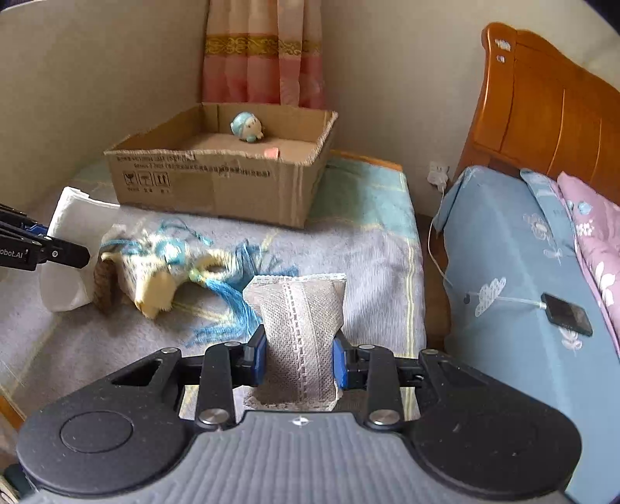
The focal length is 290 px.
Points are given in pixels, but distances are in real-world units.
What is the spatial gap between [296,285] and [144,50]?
0.688 m

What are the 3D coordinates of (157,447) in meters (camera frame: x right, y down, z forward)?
(-0.028, 0.035, 0.043)

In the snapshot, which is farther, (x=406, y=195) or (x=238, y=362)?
(x=406, y=195)

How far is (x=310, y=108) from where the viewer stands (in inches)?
33.95

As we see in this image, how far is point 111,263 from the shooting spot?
0.205 metres

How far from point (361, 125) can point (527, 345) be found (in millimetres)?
1020

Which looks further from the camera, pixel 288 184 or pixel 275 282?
pixel 288 184

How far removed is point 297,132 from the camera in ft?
1.516

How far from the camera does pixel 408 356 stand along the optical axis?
0.207 m

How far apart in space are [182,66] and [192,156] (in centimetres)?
59.7

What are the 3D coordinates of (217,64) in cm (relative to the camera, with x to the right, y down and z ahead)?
(-24.0, -59.1, 66.8)

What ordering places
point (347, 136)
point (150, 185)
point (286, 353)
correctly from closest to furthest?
point (286, 353) → point (150, 185) → point (347, 136)

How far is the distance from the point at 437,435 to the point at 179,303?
0.221m

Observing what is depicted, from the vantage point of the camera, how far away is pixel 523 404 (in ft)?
0.162

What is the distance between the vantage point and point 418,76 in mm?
886

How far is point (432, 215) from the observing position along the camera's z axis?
1272mm

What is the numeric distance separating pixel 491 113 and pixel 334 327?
3.501ft

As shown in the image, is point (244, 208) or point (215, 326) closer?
point (215, 326)

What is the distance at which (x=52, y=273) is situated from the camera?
160mm

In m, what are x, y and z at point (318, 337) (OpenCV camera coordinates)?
(0.008, 0.032, 0.127)

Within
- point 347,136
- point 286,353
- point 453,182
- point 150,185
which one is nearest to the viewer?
point 286,353

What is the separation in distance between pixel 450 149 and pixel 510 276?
0.766 m

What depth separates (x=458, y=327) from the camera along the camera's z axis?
0.703 m
